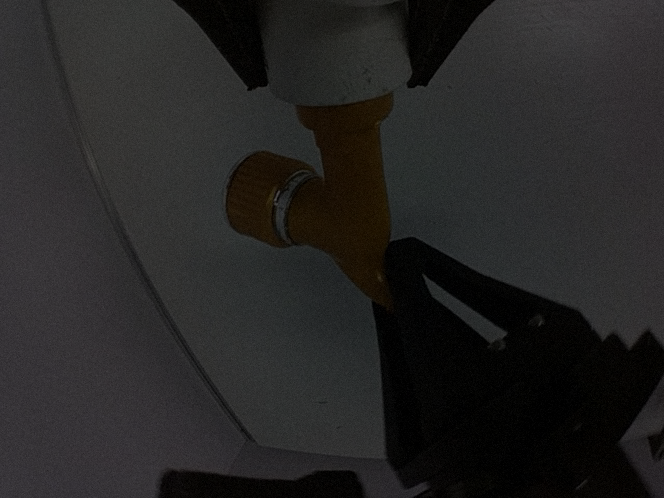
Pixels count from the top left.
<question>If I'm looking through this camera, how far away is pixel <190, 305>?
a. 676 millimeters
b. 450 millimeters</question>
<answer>b</answer>
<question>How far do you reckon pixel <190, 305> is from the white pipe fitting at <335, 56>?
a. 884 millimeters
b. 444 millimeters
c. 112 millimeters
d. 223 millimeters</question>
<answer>b</answer>
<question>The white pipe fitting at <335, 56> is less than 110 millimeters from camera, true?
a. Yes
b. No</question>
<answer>a</answer>
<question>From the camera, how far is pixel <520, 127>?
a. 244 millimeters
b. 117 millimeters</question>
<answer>a</answer>
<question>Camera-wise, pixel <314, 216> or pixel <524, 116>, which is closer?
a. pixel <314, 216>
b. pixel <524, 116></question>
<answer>a</answer>
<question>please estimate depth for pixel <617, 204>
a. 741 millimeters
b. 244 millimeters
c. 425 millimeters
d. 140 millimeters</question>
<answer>b</answer>
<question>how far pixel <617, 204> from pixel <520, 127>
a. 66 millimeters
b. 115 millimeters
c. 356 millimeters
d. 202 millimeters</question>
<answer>b</answer>
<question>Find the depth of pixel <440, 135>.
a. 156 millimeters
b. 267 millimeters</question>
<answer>b</answer>
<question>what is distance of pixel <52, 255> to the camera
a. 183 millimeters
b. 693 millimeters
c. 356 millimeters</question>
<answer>c</answer>
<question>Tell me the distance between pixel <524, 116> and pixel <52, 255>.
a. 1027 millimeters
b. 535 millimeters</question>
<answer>b</answer>
